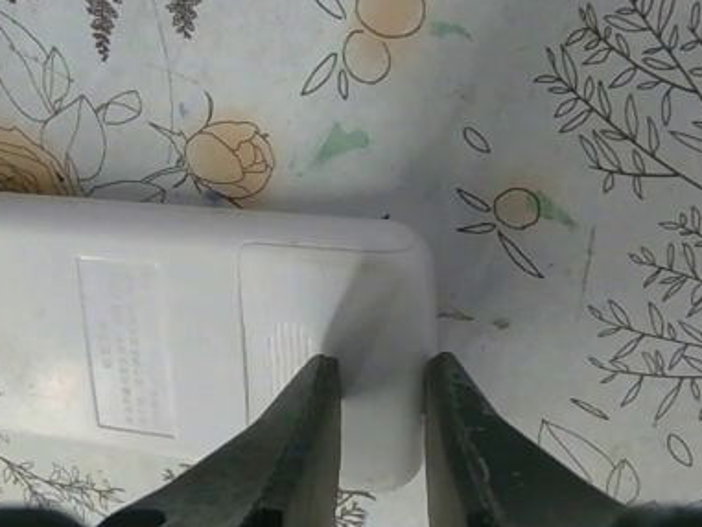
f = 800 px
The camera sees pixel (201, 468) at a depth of 3.6 inches.
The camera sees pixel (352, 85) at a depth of 5.9 inches.
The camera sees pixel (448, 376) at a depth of 4.9 inches.
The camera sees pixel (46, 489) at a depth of 8.1 inches.
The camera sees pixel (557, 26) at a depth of 5.3 inches.
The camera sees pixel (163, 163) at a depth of 6.5 inches.
